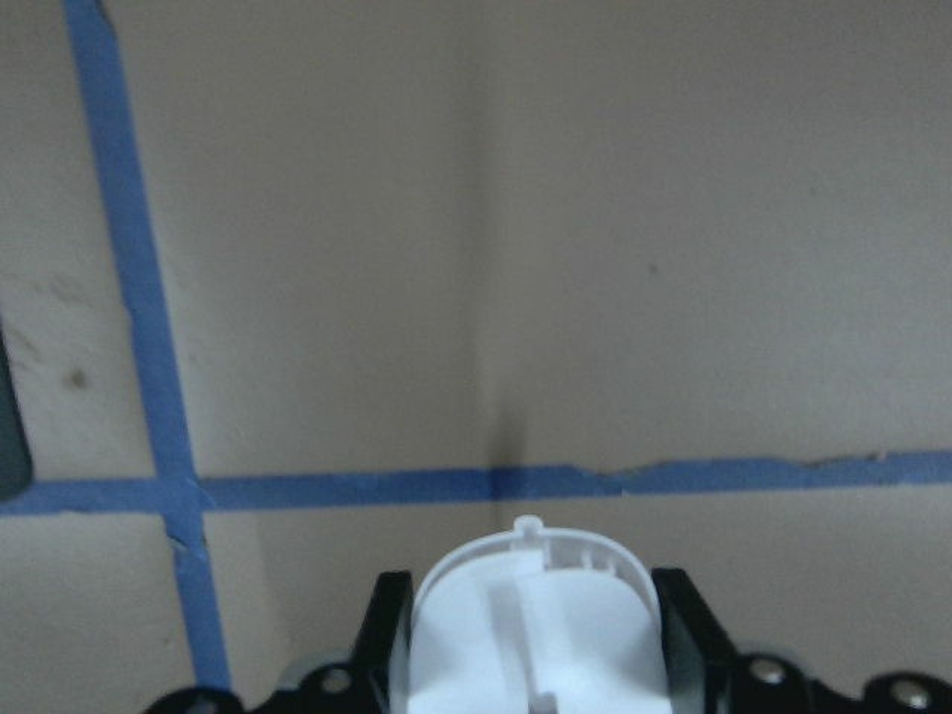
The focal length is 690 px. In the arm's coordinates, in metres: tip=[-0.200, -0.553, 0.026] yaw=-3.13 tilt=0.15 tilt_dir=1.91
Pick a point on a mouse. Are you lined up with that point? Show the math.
Mouse: pixel (528, 626)
Where the gripper would land: (529, 606)
Gap right in the image ≈ -0.003 m
Gap up in the image ≈ 0.010 m (measured in the arm's xy plane; from this camera angle, the point appears below the landing spot)
Image right, in the arm's axes = (cos(yaw), sin(yaw)) = (cos(-3.13), sin(-3.13)) = (-1.000, -0.012)
Image up, in the arm's axes = (-sin(yaw), cos(yaw)) = (0.012, -1.000)
Move = gap right × image right + gap up × image up = -0.003 × (-1.000, -0.012) + 0.010 × (0.012, -1.000) = (0.003, -0.010) m
New position = tip + move = (-0.200, -0.553) + (0.003, -0.010) = (-0.197, -0.563) m
Distance to move = √(0.003² + (-0.010)²) = 0.010 m
Lined up (within 0.02 m)? 0.010 < 0.02, so yes
